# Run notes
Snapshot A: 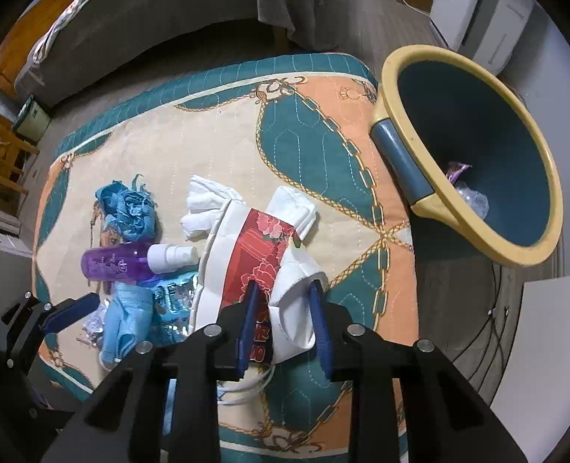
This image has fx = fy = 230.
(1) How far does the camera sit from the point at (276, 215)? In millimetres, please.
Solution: 152 mm
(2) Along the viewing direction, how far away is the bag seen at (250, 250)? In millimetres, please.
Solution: 130 mm
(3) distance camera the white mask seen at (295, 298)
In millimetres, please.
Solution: 112 mm
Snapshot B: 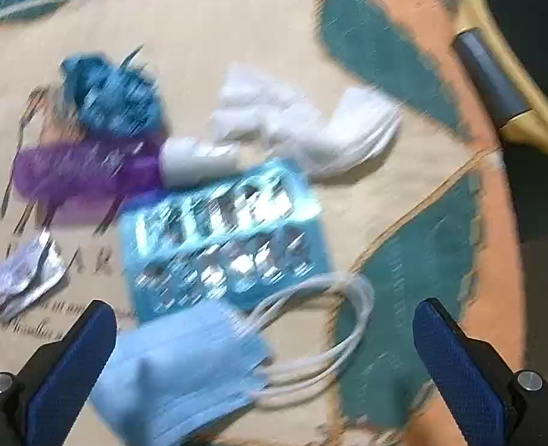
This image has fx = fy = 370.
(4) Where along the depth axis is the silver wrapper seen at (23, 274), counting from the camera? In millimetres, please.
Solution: 167 mm
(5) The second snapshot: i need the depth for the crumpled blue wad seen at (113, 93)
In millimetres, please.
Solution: 176 mm
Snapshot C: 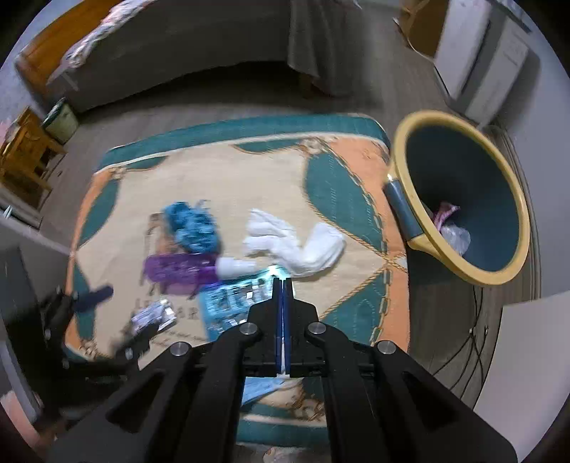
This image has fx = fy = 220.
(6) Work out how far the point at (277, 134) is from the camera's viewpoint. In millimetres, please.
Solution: 266 mm
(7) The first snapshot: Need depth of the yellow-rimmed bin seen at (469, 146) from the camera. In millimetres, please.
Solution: 254 mm
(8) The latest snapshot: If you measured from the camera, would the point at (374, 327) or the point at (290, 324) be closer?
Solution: The point at (290, 324)
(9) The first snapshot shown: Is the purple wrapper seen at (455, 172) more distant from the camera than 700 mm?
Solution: No
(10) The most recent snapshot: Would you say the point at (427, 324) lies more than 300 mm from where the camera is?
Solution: Yes
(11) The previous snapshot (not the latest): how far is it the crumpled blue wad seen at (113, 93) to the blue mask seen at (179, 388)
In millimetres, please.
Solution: 150 mm
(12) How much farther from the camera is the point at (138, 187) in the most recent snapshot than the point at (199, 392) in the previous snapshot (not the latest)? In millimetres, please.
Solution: 135 mm
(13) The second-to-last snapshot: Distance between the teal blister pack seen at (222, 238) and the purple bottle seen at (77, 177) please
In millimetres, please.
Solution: 79 mm
